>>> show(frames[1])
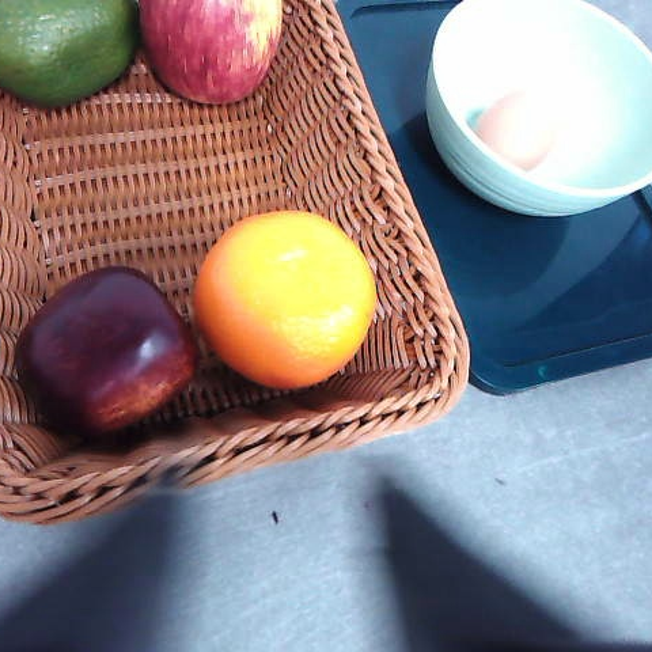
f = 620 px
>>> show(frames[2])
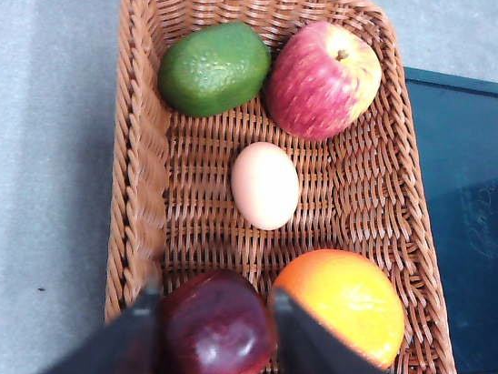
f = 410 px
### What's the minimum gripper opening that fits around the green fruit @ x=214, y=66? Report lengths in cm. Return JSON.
{"answer_cm": 5.2}

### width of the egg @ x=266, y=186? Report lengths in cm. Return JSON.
{"answer_cm": 4.3}

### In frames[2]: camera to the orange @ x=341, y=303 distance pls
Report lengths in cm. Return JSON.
{"answer_cm": 22.5}

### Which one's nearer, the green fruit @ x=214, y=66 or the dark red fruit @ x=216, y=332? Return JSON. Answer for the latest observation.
{"answer": "dark red fruit"}

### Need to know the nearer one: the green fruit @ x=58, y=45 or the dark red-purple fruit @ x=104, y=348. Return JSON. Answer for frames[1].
{"answer": "dark red-purple fruit"}

